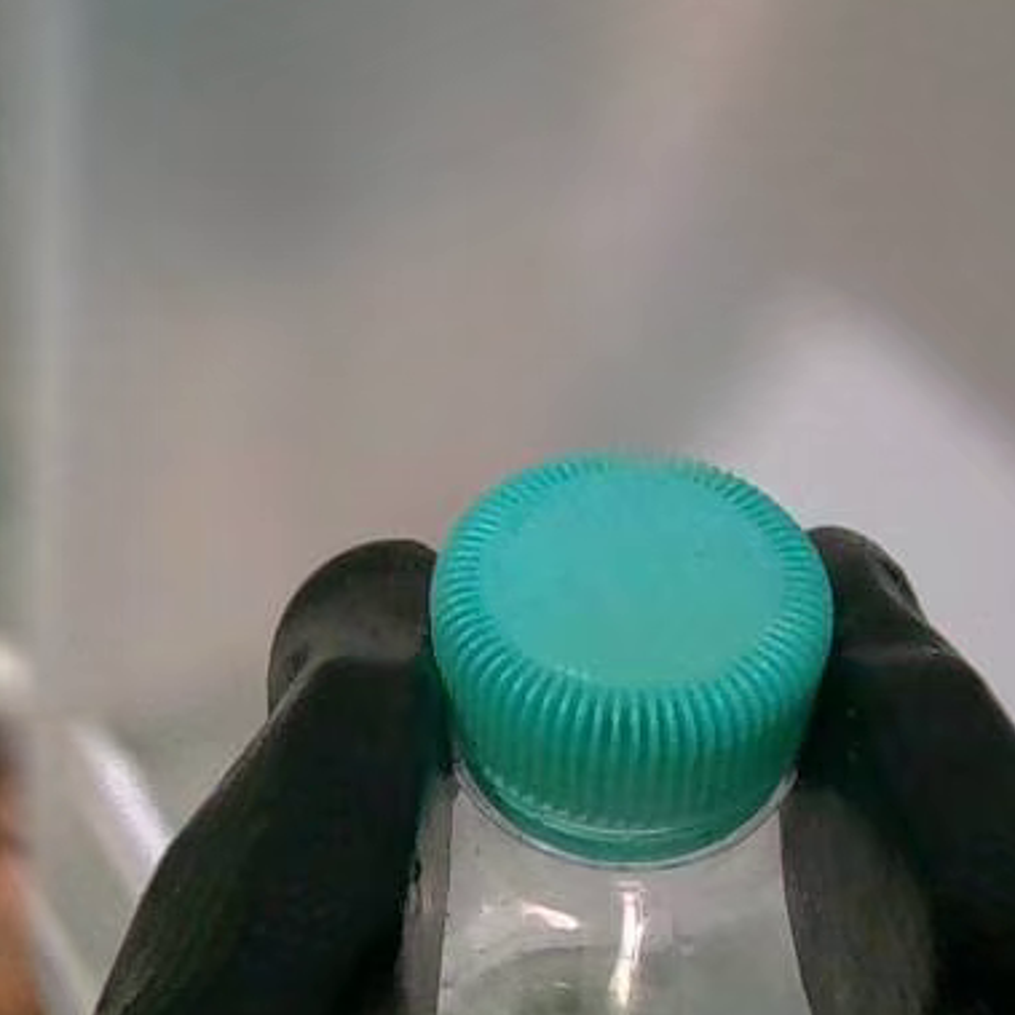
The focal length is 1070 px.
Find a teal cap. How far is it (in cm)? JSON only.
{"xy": [636, 644], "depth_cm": 7.5}
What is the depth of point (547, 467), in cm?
8.9
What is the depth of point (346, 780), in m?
0.064
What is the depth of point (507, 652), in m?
0.075
